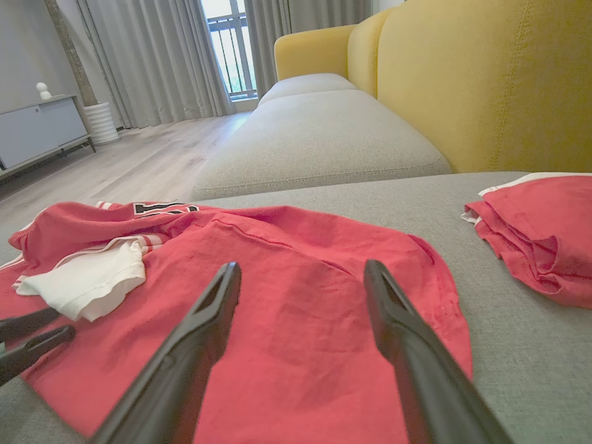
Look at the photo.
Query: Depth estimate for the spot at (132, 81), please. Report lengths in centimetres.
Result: 349.0
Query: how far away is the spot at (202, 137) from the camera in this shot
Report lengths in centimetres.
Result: 268.4
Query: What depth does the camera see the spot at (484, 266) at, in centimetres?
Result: 23.7
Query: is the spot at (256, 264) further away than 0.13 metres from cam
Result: yep
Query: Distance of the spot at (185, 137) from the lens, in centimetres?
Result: 278.0
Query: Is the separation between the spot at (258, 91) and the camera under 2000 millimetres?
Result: nope
